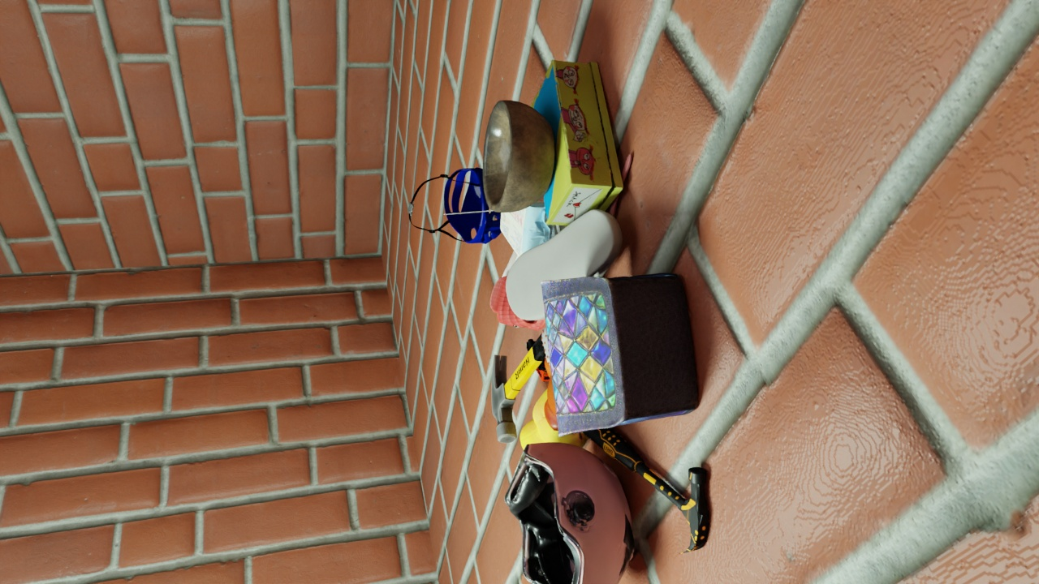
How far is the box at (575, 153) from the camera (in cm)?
109.6
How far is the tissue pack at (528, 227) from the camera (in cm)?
128.4
